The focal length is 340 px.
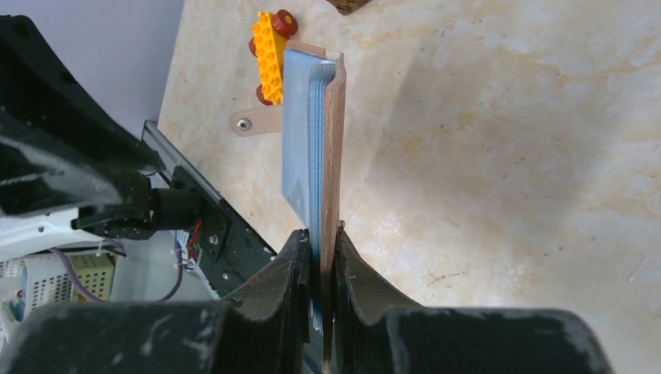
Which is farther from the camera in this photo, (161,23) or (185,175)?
(161,23)

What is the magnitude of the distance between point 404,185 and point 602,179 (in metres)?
0.131

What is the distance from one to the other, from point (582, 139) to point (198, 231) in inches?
18.67

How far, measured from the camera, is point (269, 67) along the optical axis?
364 millimetres

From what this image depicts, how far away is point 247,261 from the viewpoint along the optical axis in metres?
0.427

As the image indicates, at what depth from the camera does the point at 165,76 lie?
2.269 ft

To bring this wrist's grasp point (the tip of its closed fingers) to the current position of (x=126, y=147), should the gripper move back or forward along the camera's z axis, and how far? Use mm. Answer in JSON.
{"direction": "forward", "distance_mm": 62}

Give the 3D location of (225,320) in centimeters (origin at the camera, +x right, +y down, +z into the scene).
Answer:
(-1.0, 1.3, 3.3)

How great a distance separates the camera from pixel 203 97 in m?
0.538

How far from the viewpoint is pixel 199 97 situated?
54.7cm

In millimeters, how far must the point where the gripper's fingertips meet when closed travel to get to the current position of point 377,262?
160

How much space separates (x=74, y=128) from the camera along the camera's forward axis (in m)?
0.209

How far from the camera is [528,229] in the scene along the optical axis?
0.216 m

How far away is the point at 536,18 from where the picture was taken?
0.714 ft

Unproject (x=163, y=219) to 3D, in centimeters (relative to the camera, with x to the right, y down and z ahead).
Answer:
(-23.4, 4.2, 46.8)

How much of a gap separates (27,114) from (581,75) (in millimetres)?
337

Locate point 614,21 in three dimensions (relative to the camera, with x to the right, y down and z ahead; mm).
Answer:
(162, -96, 191)

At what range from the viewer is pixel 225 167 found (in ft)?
1.582

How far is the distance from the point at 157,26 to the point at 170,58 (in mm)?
60

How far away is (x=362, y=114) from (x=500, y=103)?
0.121 metres

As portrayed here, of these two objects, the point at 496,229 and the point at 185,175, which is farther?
the point at 185,175

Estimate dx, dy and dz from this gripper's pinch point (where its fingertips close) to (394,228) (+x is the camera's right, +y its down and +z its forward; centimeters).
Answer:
(5.8, 1.3, 13.7)

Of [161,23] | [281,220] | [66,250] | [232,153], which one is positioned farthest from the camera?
[66,250]

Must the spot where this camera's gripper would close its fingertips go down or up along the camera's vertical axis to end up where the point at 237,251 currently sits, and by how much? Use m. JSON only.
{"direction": "down", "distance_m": 0.062}

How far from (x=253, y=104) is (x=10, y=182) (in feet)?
0.910

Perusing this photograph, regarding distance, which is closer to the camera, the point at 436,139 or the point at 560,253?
the point at 560,253

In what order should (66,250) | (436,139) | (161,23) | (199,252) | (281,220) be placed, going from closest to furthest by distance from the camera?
(436,139), (281,220), (199,252), (161,23), (66,250)
